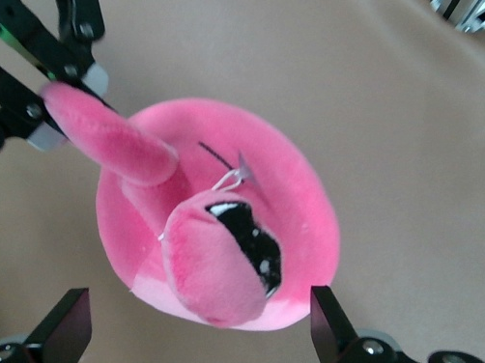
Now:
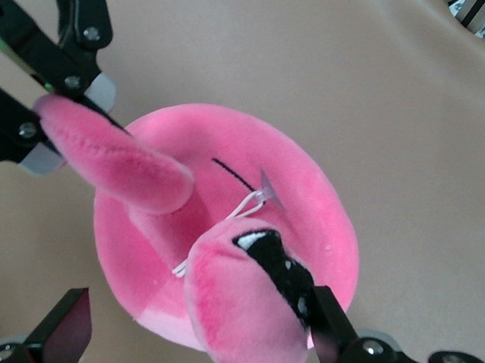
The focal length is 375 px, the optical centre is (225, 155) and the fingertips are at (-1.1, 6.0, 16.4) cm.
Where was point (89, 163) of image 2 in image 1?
[85, 137]
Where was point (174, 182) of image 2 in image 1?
[158, 156]
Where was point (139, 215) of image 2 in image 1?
[130, 188]
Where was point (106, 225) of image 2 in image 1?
[105, 200]
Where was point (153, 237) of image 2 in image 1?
[141, 208]
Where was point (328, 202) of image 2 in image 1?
[307, 185]
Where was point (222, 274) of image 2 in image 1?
[193, 234]
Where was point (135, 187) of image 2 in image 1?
[124, 159]
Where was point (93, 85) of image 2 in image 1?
[88, 72]
